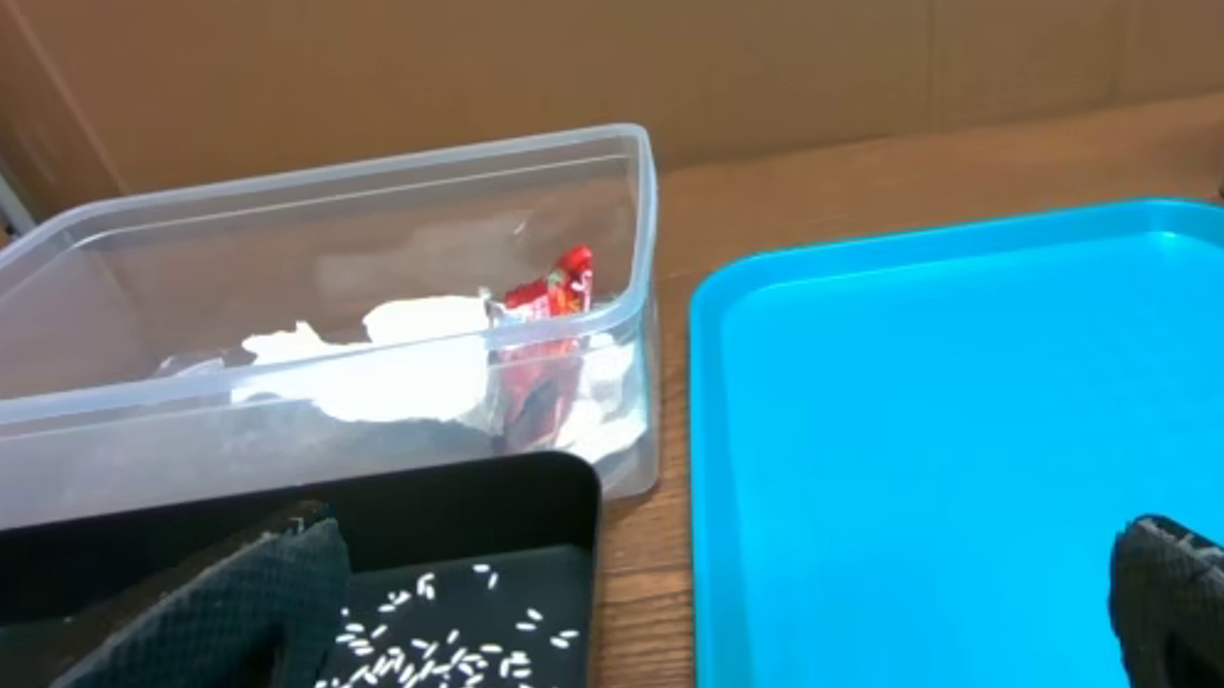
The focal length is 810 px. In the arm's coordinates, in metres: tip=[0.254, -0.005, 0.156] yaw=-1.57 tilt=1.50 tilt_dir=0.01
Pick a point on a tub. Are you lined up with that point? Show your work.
Tub: pixel (312, 262)
Going straight down, the gripper lands: below the image
Error right in the image: about -0.247 m
Error up in the image: about 0.316 m
Image right, in the arm's axes = (cos(yaw), sin(yaw)) = (cos(-1.57), sin(-1.57)) = (0.001, -1.000)
Image up, in the arm's axes = (-sin(yaw), cos(yaw)) = (1.000, 0.001)
Move = error right * image right + error up * image up = -0.247 * (0.001, -1.000) + 0.316 * (1.000, 0.001) = (0.316, 0.247) m
New position = tip + move = (0.254, -0.005) + (0.316, 0.247) = (0.570, 0.242) m
Distance to move = sqrt(0.316^2 + 0.247^2) = 0.401 m
Lined up (within 0.02 m)? 0.401 >= 0.02, so no
